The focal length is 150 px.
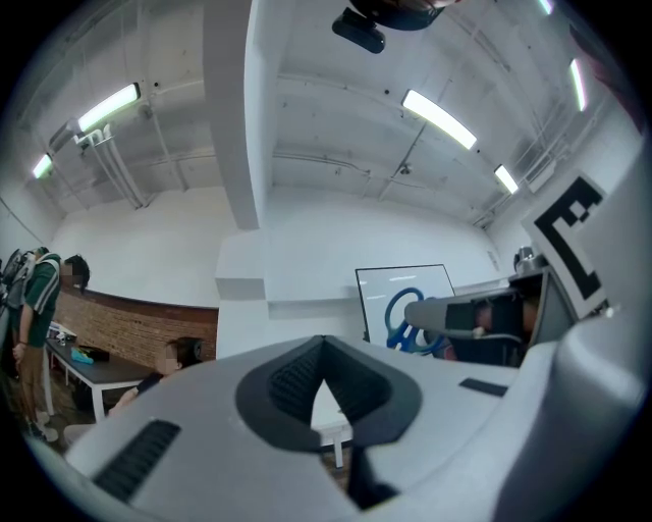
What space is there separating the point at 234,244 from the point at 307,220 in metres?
0.888

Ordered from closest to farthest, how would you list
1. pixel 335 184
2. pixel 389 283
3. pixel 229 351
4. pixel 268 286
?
1. pixel 229 351
2. pixel 268 286
3. pixel 389 283
4. pixel 335 184

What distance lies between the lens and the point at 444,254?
2.237 meters

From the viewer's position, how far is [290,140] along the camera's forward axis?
1.678 m

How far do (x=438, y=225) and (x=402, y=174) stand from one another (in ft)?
4.252

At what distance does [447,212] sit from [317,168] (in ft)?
9.967

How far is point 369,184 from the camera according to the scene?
2163 millimetres

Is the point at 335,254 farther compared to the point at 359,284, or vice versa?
the point at 335,254

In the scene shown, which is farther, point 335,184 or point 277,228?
point 335,184

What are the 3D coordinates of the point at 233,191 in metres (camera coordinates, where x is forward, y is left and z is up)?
(0.990, 0.693, 0.523)

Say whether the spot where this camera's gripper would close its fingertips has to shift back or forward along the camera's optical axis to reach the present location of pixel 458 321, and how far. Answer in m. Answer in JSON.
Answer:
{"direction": "back", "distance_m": 0.018}

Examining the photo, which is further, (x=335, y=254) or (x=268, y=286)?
(x=335, y=254)

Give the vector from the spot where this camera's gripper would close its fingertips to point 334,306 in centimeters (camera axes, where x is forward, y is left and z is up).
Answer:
(143.7, -7.6, -41.7)

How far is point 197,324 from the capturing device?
114.3cm

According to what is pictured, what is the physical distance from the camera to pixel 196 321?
115.1 cm

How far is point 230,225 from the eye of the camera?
1.339 meters

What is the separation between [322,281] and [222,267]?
906 millimetres

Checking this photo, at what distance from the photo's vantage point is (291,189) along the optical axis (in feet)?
6.751

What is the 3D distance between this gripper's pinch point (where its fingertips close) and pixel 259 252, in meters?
1.317

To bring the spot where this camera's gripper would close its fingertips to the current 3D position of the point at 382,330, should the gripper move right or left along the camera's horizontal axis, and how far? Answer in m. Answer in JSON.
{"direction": "right", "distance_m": 0.476}

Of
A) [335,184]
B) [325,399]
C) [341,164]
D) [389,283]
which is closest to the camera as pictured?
[325,399]

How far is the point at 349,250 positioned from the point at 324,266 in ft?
1.290

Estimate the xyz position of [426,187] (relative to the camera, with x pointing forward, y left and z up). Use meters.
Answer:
(2.217, -1.713, 1.271)

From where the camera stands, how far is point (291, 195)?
6.533 feet

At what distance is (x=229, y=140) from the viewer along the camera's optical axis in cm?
66.9

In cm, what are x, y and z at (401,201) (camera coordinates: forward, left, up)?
(256.4, -139.0, 110.2)

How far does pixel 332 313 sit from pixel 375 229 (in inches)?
49.93
